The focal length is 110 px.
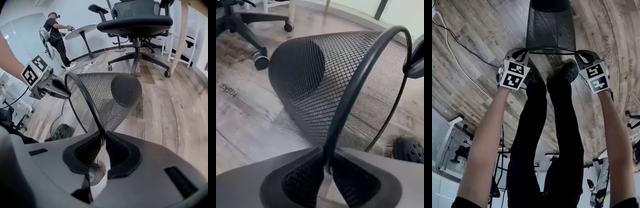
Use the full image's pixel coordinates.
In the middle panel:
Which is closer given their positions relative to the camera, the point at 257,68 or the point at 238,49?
the point at 257,68

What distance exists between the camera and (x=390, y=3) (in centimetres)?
86.4

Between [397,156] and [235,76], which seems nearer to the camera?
[397,156]

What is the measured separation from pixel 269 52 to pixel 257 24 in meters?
0.45

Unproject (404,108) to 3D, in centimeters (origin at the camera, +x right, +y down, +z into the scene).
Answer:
(39.1, 2.9, 42.8)

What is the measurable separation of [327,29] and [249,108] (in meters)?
0.79

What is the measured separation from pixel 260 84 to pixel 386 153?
50.2cm

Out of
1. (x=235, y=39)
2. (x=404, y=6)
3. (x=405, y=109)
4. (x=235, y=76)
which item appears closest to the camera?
(x=235, y=76)

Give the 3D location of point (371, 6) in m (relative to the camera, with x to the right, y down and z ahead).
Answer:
(0.647, -1.253, 1.002)

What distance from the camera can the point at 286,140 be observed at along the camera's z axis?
29.6cm

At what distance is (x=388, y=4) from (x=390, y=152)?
5.301 ft

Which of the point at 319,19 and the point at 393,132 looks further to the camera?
the point at 319,19

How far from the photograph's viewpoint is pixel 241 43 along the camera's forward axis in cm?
50.4

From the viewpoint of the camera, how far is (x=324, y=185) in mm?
251

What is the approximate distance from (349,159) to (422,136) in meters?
0.52

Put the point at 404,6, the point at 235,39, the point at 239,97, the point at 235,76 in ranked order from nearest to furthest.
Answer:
the point at 239,97, the point at 235,76, the point at 235,39, the point at 404,6

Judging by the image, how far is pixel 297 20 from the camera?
772 mm

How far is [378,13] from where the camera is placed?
1.00 m

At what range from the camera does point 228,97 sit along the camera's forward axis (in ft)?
1.08

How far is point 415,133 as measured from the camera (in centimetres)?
36.6

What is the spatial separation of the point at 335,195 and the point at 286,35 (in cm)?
79.8

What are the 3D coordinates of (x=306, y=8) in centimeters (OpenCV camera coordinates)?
(-17.9, -112.5, 103.3)

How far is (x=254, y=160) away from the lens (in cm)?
25.3
